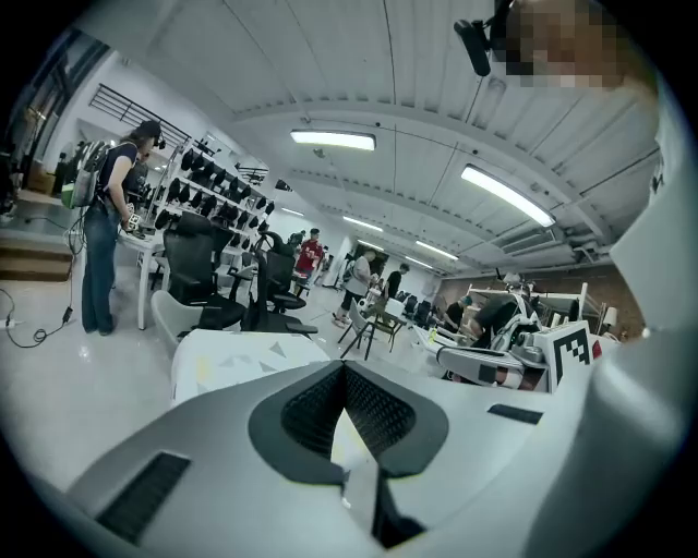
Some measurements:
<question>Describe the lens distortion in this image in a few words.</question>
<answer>Strong fisheye distortion, dark corners</answer>
<question>Less than 100 centimetres between the lens and pixel x=312, y=158?</question>
<answer>no</answer>
<question>Compute the depth of the spot at x=235, y=359 in camera coordinates. (Unit: centimetres) Round it. Spell it out.</question>
<answer>forty-seven centimetres</answer>
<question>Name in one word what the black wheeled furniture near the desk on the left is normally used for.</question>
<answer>Sitting</answer>
<question>the depth at pixel x=231, y=215 in centimetres? Round it. Spell it out.</question>
<answer>two hundred thirty-two centimetres</answer>
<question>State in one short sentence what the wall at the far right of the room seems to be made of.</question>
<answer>It seems to be made of brick.</answer>
